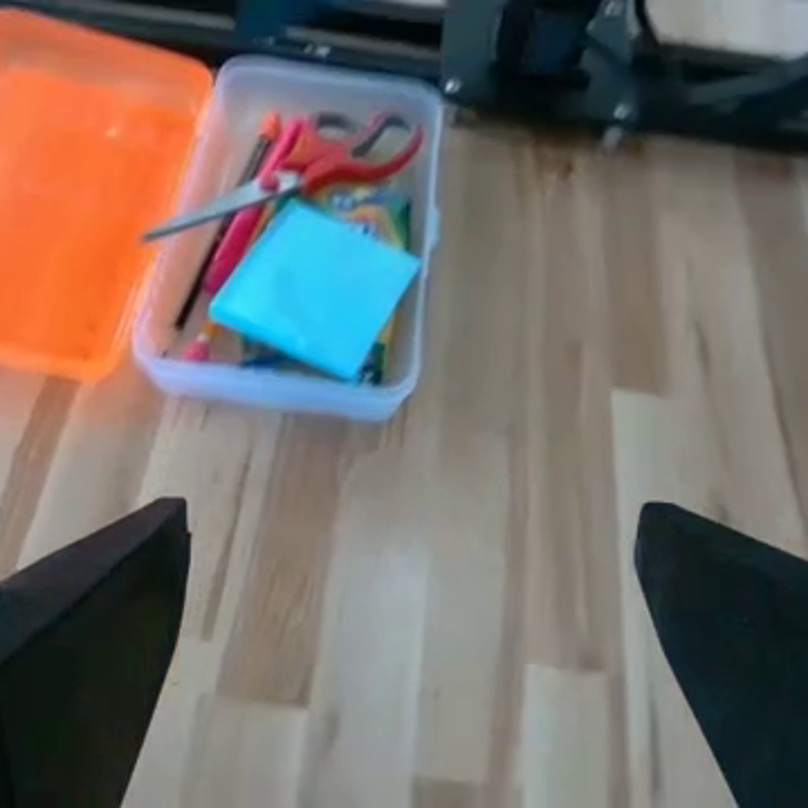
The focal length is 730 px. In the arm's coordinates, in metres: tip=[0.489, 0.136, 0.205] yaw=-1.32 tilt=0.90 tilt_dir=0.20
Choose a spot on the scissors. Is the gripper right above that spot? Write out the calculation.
Scissors: pixel (322, 160)
Spot straight below the gripper: (362, 735)
Gap right in the image ≈ -0.024 m
Gap up in the image ≈ 0.297 m
Image right, in the arm's axes = (cos(yaw), sin(yaw)) = (cos(-1.32), sin(-1.32)) = (0.248, -0.969)
Image up, in the arm's axes = (-sin(yaw), cos(yaw)) = (0.969, 0.248)
Move = gap right * image right + gap up * image up = -0.024 * (0.248, -0.969) + 0.297 * (0.969, 0.248) = (0.282, 0.097) m
Target = tip + move = (0.489, 0.136) + (0.282, 0.097) = (0.771, 0.233) m
Length of the move = sqrt(0.282^2 + 0.097^2) = 0.298 m
Lined up (within 0.02 m)? 0.298 >= 0.02, so no
